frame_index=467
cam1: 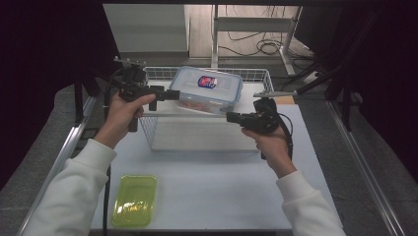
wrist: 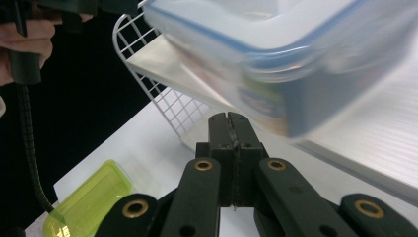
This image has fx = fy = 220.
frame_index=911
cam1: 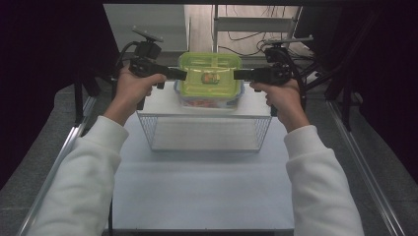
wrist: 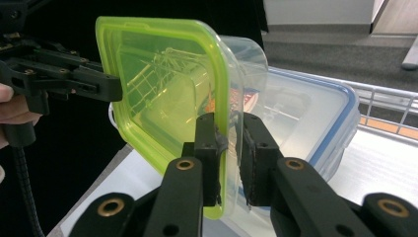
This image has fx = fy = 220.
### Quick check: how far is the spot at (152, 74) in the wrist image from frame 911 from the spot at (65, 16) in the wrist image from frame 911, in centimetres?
97.3 centimetres

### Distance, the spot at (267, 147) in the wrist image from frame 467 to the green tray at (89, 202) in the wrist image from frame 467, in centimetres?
32.6 centimetres

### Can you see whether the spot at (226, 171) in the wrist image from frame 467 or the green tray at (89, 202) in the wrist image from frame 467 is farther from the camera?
The green tray at (89, 202) in the wrist image from frame 467

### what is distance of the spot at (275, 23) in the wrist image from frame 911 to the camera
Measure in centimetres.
177.9 centimetres

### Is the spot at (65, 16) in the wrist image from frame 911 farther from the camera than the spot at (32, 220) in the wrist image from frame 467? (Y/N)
N

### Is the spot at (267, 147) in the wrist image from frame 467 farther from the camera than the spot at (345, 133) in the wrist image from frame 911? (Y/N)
Y

